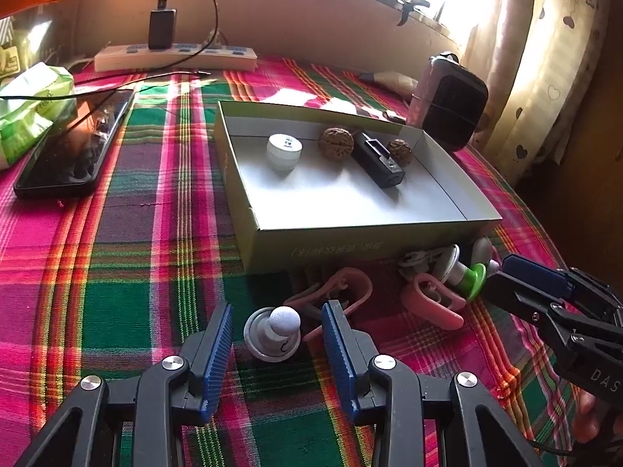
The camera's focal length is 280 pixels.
(1) Leave the leftmost of the two items and take the other. Which one gets taken, the power strip or the walnut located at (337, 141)?
Options: the walnut | the power strip
Solution: the walnut
(2) If someone who confuses left with right were asked to point at the object on the right here, which would they point at, the walnut or the dark phone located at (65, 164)?
Options: the dark phone | the walnut
Solution: the dark phone
(3) Which way should the camera turn, right or left, for the power strip to leave the frame before whatever is at the centre of the current view does?
Options: left | right
Solution: right
(4) With one ping from a sonar on the camera, would it pick up the echo off the power strip after the one off the dark phone?
Options: no | yes
Solution: yes
(5) Would the camera flash's light be weaker by the time it reached the power strip than at the dark phone?
Options: yes | no
Solution: yes
